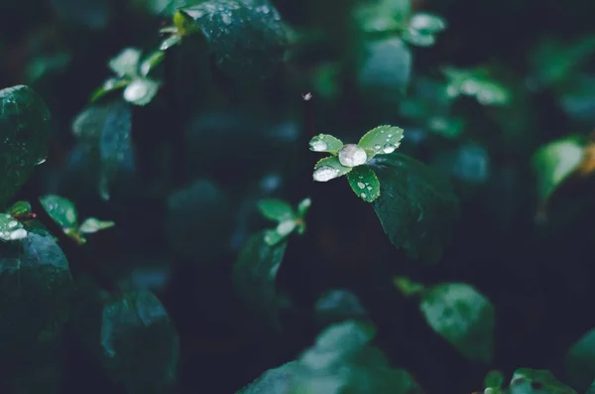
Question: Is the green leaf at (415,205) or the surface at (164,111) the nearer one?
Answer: green leaf at (415,205)

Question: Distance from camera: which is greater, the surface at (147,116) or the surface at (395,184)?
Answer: surface at (147,116)

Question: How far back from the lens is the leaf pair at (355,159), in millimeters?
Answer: 227

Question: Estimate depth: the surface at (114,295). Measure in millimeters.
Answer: 252

